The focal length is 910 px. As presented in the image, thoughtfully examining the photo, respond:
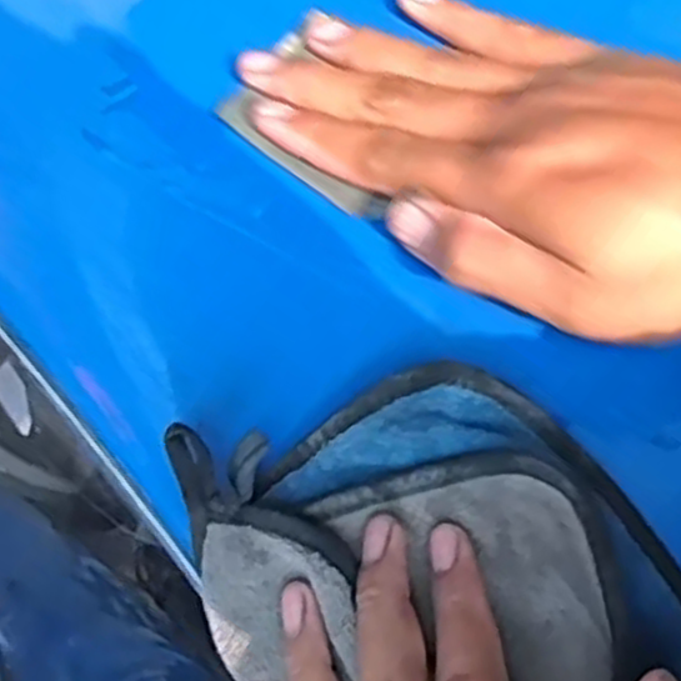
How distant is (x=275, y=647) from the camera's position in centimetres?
30.8

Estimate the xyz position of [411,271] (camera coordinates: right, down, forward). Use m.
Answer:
(0.027, -0.025, 0.358)

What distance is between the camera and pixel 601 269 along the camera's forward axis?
30.8 cm

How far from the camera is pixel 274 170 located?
38.1 cm

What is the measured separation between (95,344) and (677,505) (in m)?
0.238

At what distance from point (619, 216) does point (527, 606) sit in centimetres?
13.2

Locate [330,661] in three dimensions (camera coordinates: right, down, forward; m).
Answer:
(-0.003, 0.108, 0.293)

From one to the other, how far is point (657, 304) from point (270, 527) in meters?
0.151

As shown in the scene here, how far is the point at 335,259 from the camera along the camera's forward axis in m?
0.364

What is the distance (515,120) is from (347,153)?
65 mm

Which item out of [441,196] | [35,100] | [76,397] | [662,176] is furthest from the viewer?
[35,100]

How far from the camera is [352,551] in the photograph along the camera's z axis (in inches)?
12.41

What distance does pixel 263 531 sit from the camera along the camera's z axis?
31.3 cm

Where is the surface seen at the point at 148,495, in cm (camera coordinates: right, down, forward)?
(-7.9, 6.3, 36.1)

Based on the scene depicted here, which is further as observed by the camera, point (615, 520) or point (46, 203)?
point (46, 203)

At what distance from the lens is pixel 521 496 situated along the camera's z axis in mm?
317

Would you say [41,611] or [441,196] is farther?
[41,611]

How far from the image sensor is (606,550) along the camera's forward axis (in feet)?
1.006

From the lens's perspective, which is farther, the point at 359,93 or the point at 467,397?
the point at 359,93

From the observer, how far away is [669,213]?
0.992 feet

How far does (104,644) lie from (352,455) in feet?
2.471

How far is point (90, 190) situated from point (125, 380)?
0.088 meters

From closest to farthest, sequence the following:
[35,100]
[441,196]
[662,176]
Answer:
[662,176]
[441,196]
[35,100]
